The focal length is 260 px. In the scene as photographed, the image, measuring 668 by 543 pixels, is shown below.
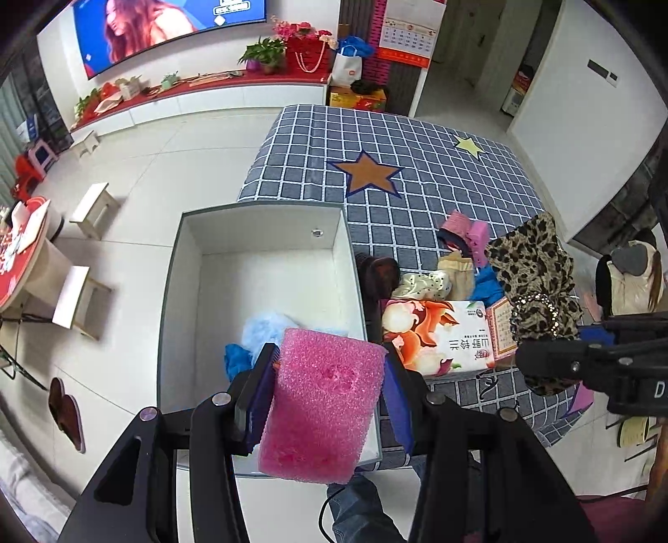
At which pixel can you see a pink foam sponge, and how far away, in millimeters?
(321,401), 97 millimeters

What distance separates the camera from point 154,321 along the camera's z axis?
2.858ft

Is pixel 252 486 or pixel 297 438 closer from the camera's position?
pixel 297 438

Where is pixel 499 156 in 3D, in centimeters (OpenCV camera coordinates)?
(53.6, -40.1, 59.3)

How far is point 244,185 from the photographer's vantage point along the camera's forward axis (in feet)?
1.466

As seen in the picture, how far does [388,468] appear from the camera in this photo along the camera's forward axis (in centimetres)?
26.5

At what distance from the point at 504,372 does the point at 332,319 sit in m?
0.294

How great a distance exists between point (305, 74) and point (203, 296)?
5.673ft

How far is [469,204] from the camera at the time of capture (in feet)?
1.563

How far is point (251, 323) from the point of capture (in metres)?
0.290

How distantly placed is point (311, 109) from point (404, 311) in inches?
23.81

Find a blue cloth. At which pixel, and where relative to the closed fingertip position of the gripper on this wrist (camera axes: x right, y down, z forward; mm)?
(237,361), offset (-105, 55, 145)

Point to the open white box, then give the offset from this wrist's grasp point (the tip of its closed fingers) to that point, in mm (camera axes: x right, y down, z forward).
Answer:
[266,234], offset (-85, -104, 215)

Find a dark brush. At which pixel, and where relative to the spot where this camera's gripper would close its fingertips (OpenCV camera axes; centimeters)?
[378, 276], offset (6.2, -4.5, 18.2)

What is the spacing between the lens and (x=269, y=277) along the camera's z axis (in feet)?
1.175

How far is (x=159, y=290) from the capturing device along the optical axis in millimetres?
930

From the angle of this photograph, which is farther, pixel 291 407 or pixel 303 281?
pixel 303 281

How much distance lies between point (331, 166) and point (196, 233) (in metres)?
0.302

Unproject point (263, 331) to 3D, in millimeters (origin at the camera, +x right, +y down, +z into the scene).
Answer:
(-74, 53, 285)

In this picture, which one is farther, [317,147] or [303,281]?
[317,147]

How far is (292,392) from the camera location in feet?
0.317

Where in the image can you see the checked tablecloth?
(417,138)

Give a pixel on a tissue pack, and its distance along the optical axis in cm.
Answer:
(438, 334), 27.7 cm
